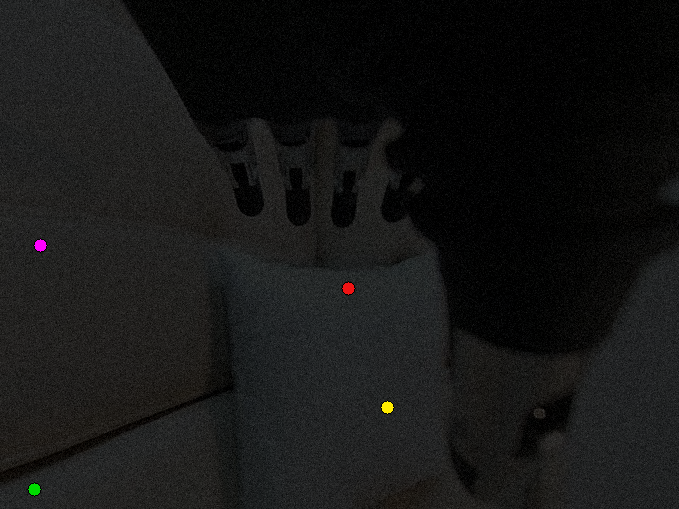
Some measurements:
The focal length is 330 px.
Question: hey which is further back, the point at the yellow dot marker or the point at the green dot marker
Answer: the point at the yellow dot marker

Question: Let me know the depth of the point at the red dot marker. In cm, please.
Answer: about 44.9cm

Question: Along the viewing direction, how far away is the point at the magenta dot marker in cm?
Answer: about 24.0cm

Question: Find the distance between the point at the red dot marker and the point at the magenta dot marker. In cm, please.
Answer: about 30.9cm

